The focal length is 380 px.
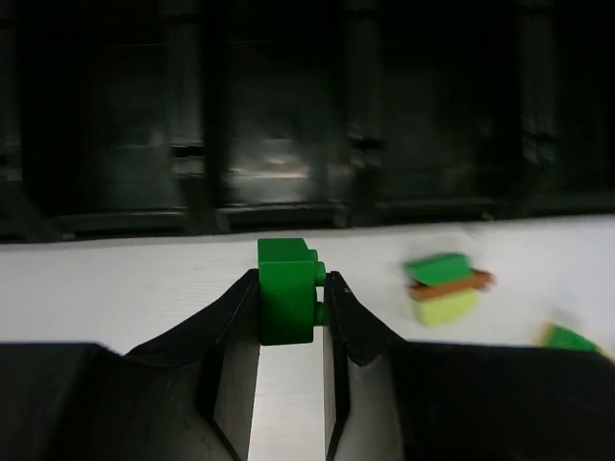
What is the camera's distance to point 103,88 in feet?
1.04

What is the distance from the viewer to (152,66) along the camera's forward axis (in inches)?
12.62

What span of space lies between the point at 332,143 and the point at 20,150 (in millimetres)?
233

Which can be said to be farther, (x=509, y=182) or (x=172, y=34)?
(x=509, y=182)

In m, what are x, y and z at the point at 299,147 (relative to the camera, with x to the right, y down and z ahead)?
(-0.004, -0.077, 0.325)

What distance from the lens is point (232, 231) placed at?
0.982 ft

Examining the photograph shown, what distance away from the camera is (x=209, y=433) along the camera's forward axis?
70mm

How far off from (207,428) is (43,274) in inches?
12.89

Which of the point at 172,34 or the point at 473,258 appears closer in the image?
the point at 172,34

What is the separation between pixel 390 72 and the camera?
0.33 meters

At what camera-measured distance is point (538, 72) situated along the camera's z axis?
0.25m

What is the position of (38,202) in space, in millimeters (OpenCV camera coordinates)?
(-196, -25, 275)

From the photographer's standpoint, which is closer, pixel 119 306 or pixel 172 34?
pixel 172 34

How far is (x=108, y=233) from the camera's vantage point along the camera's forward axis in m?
0.29

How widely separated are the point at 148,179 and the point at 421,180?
235mm

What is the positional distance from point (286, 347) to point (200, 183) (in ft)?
0.53

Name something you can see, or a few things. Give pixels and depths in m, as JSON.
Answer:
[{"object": "containers", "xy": [288, 115], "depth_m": 0.325}, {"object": "dark green lego", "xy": [286, 291], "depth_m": 0.129}]

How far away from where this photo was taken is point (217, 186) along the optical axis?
0.990 ft
